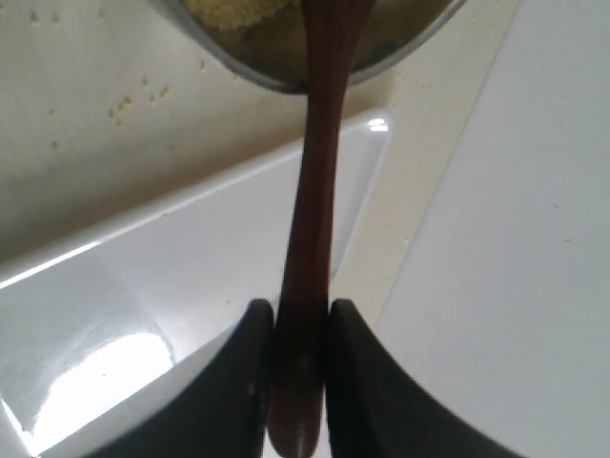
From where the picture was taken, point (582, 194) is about 15 inches away.
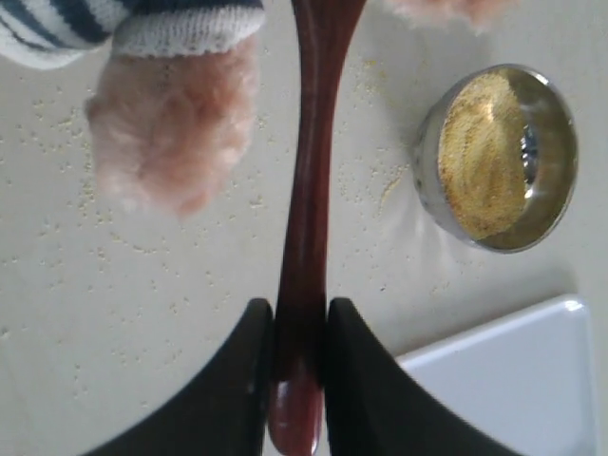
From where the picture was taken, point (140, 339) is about 13 inches away.
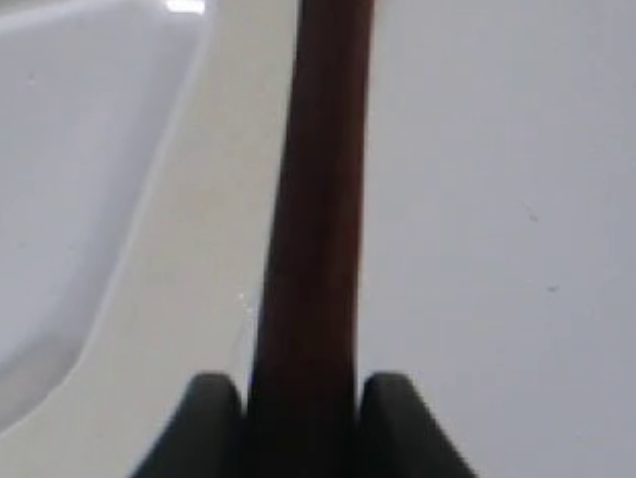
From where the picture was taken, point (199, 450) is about 4 inches away.
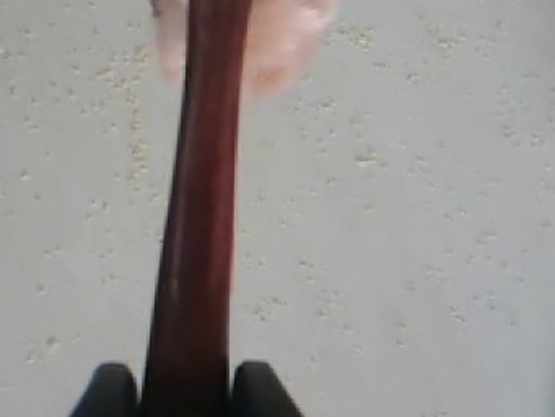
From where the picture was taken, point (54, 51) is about 15 inches away.
